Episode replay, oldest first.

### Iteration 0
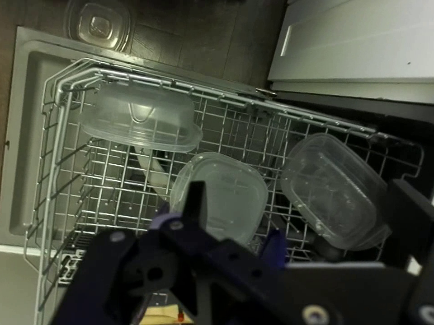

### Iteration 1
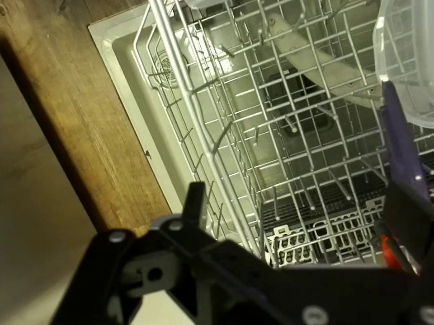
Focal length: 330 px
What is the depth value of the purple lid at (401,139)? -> About 26 centimeters.
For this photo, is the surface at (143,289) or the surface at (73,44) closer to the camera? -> The surface at (143,289) is nearer the lens.
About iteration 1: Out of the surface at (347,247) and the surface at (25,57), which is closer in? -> The surface at (347,247) is closer to the camera.
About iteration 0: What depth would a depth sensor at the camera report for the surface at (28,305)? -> 88 centimeters or so.
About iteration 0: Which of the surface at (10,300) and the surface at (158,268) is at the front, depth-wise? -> Closer: the surface at (158,268)
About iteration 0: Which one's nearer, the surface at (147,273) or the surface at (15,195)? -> The surface at (147,273) is nearer.
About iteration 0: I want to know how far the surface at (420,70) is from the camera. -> The camera is 39 centimeters from the surface at (420,70).
